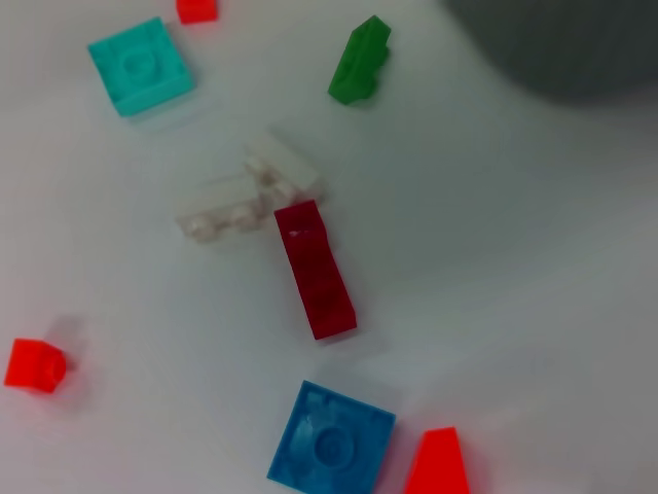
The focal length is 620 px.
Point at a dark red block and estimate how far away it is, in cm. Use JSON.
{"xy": [316, 269], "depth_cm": 22.0}
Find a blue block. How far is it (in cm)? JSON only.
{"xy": [331, 437], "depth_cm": 20.1}
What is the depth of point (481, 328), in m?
0.217
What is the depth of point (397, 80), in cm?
25.6
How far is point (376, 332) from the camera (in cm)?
21.8
